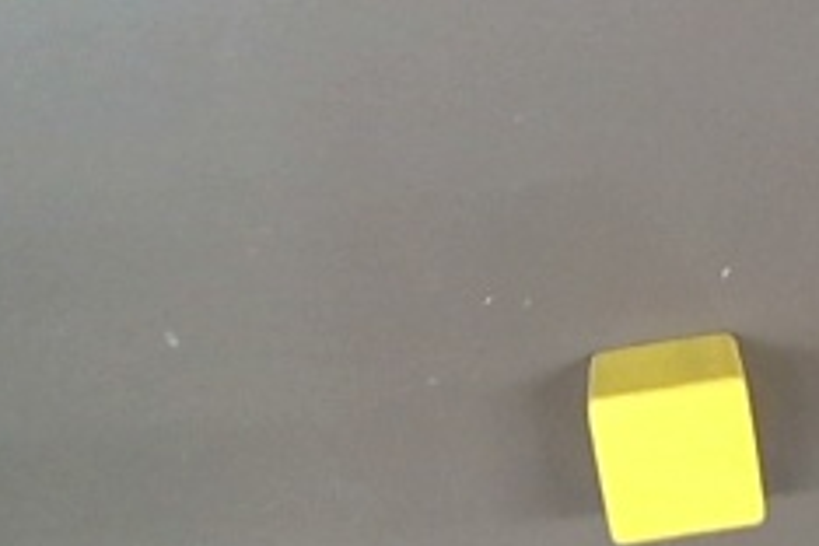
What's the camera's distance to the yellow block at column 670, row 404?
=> The camera is 41.2 cm from the yellow block at column 670, row 404.
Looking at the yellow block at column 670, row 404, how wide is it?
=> I'd estimate 4.7 cm.
